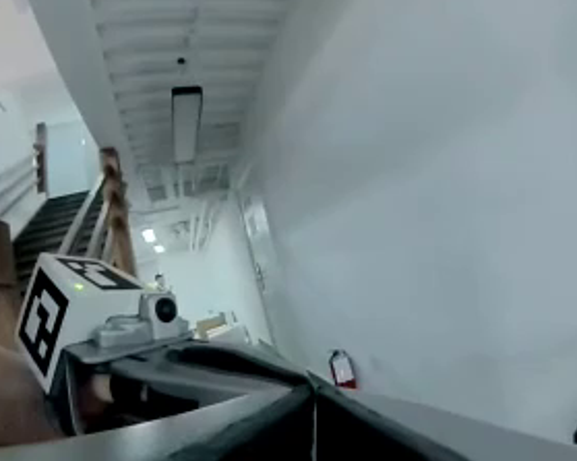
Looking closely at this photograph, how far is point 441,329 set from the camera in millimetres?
1078

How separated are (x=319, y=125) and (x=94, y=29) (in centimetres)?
132.2

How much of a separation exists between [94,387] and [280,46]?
227.8 cm

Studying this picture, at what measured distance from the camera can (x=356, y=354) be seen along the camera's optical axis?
1.79 meters

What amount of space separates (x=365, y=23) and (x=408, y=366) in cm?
153.5

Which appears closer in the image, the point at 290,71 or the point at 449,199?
the point at 449,199

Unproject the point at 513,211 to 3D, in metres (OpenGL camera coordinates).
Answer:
(0.615, 0.054, -0.730)

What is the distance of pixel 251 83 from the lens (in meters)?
2.64

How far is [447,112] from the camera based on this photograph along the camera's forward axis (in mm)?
877

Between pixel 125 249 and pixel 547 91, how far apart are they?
2.86 meters

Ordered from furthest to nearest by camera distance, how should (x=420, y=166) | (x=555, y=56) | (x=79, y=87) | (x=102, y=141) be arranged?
(x=102, y=141) > (x=79, y=87) > (x=420, y=166) > (x=555, y=56)

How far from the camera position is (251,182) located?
3.35 meters

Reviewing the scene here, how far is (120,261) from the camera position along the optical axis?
244.8cm

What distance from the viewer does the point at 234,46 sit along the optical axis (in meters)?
2.09

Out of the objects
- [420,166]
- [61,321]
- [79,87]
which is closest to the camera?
[61,321]

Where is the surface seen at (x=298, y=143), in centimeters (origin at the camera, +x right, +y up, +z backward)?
(6.3, 56.8, -199.8)

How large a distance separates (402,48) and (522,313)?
97.3cm

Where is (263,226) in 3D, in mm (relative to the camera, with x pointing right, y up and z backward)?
(-257, 44, -3206)

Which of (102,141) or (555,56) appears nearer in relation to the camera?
(555,56)

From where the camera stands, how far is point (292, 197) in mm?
2292

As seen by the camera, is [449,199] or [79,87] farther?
[79,87]

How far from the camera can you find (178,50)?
6.521 feet

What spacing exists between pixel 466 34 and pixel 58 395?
1096mm
